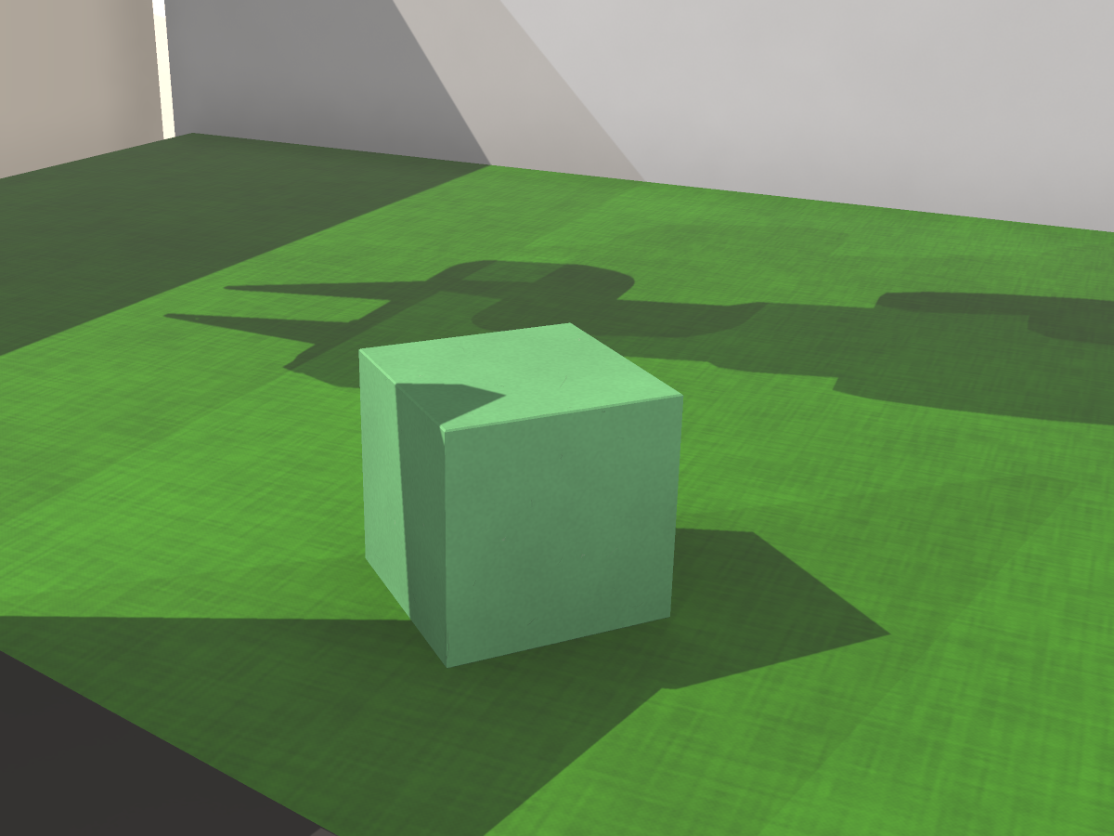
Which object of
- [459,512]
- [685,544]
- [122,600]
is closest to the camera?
[459,512]

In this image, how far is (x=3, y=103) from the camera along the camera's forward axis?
2.197 feet

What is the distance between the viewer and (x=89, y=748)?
203mm

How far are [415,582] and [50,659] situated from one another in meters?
0.067

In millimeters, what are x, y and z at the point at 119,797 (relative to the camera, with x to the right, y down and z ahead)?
(-62, 54, 192)

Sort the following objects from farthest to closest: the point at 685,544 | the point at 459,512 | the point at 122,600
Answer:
1. the point at 685,544
2. the point at 122,600
3. the point at 459,512

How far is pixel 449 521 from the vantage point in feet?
0.777

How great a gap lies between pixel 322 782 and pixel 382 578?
0.216 ft

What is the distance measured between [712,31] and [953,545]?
0.379 meters

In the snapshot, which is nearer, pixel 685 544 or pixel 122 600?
pixel 122 600

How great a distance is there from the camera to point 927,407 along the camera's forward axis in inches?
14.89

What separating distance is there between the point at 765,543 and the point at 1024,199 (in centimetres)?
35.3

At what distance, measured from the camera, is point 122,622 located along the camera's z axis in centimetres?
26.0

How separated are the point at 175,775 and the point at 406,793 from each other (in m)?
0.036

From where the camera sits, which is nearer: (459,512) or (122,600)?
(459,512)

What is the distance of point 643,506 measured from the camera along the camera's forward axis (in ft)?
0.834

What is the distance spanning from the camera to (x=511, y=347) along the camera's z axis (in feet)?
0.891

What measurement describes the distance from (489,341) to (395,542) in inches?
1.76

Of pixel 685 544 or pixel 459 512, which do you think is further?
pixel 685 544

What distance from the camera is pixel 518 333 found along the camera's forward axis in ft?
0.921

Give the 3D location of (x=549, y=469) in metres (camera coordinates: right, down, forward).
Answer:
(-0.001, 0.009, 0.242)

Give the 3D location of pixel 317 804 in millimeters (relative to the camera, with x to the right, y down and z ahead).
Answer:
(-37, 60, 211)

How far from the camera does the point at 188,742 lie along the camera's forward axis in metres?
0.225
